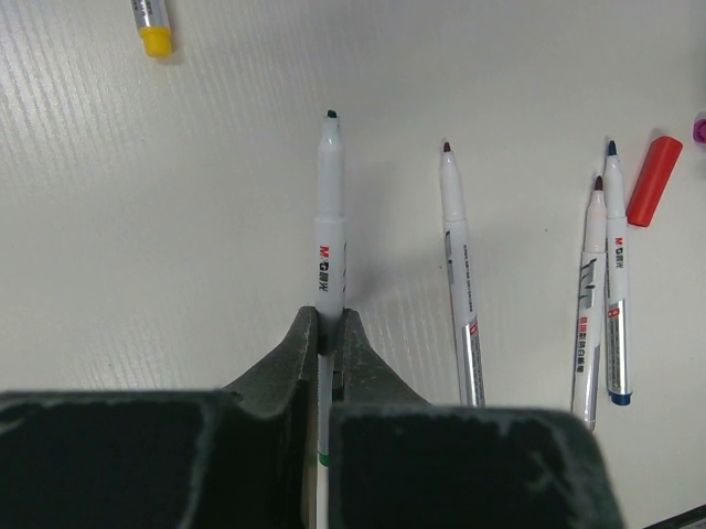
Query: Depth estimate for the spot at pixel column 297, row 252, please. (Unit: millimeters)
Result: 180mm
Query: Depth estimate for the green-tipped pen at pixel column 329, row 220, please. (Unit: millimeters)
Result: 127mm
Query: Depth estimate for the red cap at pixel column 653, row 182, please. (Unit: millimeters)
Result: 203mm
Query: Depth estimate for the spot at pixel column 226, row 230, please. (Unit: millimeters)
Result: 172mm
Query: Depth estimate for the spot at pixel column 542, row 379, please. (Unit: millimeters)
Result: 219mm
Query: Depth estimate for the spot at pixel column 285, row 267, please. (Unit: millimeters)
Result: 180mm
